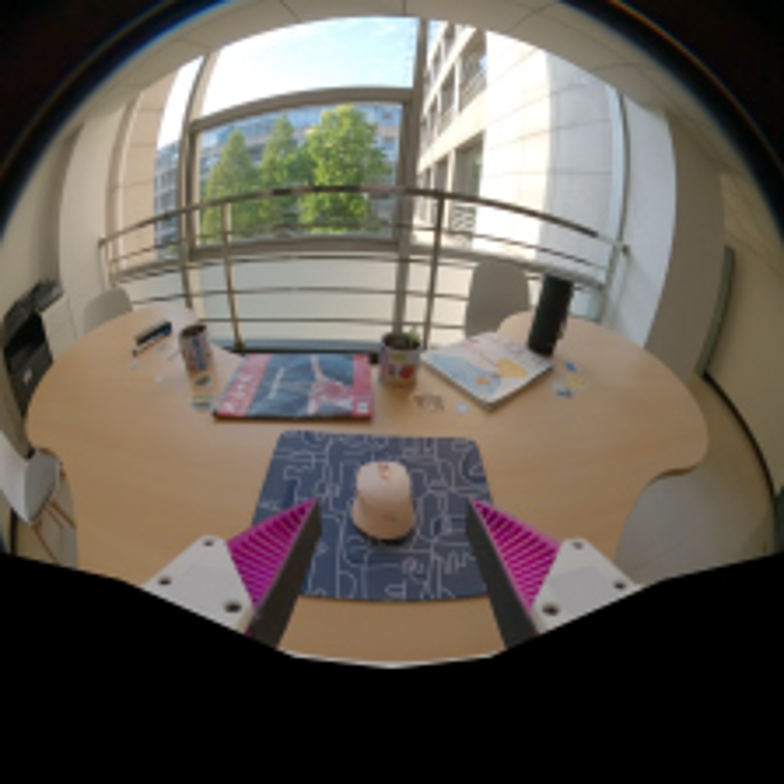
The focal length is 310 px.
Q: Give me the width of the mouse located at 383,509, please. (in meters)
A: 0.058 meters, roughly.
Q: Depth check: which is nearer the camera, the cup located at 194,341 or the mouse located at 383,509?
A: That's the mouse.
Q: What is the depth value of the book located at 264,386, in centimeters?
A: I'd estimate 53.7 centimeters.
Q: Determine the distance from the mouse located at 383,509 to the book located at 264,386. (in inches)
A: Approximately 13.6 inches.
